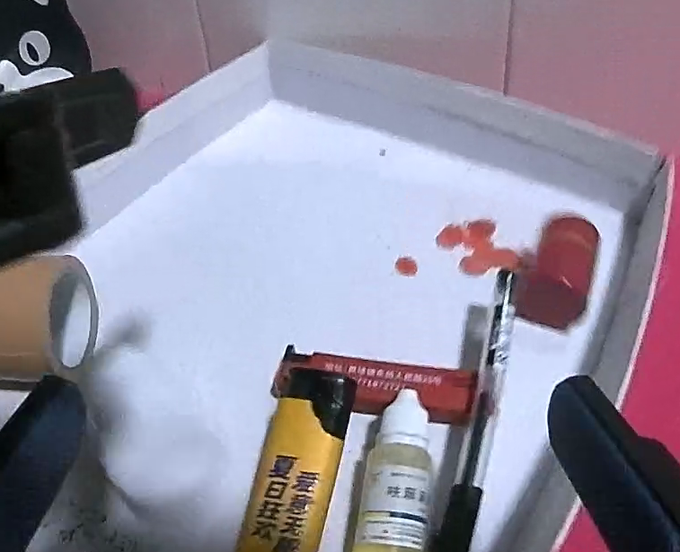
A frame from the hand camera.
Given point (309, 109) and point (362, 3), the farther one from the lens is point (309, 109).
Point (443, 56) has a depth from the camera of 302 millimeters.
The camera is separated from point (145, 319) by 232 millimeters.
Between point (509, 39) and point (255, 277), the nearer to the camera turns out to be point (255, 277).
Point (216, 94) is at a depth of 309 millimeters.
Point (443, 56) lies at a distance from point (362, 3) of about 57 millimeters.
A straight line from point (509, 39) to point (145, 319) would be 243 millimeters long.
